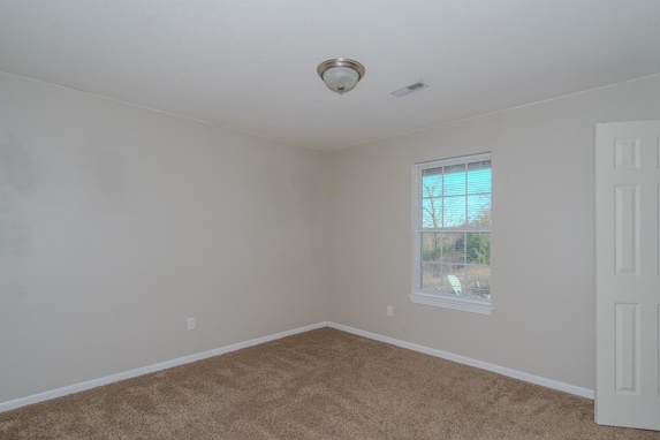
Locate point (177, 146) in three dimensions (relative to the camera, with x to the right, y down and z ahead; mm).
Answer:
(-1542, -741, 3734)

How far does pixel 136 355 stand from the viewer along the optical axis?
3.42 m

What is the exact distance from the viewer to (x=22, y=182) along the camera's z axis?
2.87 metres

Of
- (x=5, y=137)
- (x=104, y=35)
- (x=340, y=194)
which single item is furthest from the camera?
(x=340, y=194)

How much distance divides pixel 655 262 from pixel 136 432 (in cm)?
369

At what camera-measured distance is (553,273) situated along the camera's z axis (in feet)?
10.2

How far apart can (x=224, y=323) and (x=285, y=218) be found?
1.45m

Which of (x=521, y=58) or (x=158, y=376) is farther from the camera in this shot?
(x=158, y=376)

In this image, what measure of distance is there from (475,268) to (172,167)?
128 inches

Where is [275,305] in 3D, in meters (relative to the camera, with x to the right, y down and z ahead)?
(-0.68, 1.08, 4.54)

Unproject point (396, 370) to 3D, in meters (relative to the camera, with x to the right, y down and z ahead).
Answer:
(0.65, 1.47, 3.47)

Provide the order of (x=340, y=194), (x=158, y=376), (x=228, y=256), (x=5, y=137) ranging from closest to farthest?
(x=5, y=137) < (x=158, y=376) < (x=228, y=256) < (x=340, y=194)

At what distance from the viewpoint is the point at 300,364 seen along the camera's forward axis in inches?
144

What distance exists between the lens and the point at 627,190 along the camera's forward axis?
8.02ft

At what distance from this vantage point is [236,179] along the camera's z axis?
4173mm

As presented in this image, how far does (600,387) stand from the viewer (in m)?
2.47

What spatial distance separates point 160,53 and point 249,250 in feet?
7.76

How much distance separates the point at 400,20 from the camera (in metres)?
2.03

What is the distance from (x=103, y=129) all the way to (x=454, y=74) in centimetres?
300

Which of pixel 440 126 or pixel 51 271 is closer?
pixel 51 271

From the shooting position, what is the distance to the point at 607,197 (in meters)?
2.49

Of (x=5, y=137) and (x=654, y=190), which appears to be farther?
(x=5, y=137)

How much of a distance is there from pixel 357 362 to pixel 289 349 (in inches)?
33.4
